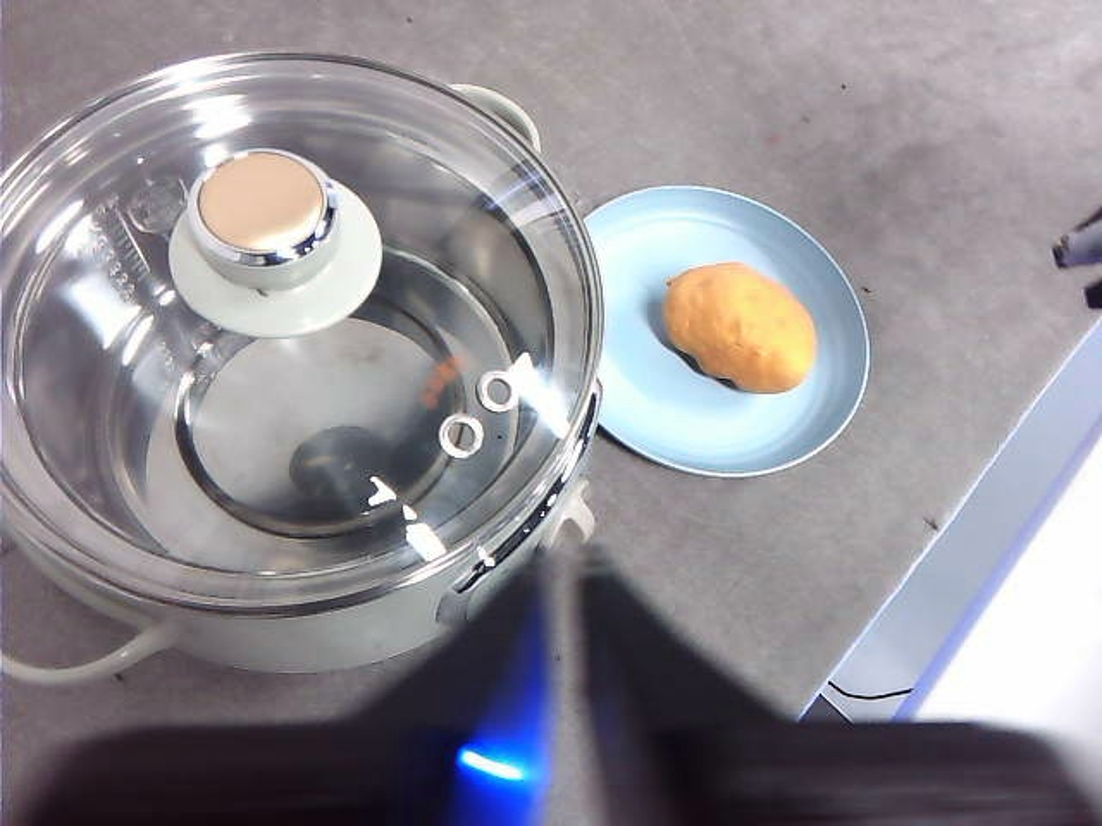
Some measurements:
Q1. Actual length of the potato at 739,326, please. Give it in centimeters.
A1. From one end to the other, the potato at 739,326 is roughly 9.4 centimeters.

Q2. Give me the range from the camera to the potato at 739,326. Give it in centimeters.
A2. The potato at 739,326 is at a depth of 43.9 centimeters.

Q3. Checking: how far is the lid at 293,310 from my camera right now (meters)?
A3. In camera coordinates, the lid at 293,310 has a depth of 0.270 meters.

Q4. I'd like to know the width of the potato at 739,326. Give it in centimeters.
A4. A grasp on the potato at 739,326 requires a jaw opening of about 6.4 centimeters.

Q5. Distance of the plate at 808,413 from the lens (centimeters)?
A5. The distance from the camera to the plate at 808,413 is 47.1 centimeters.

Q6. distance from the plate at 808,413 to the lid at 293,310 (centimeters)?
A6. Between the plate at 808,413 and the lid at 293,310, the distance is 31.6 centimeters.

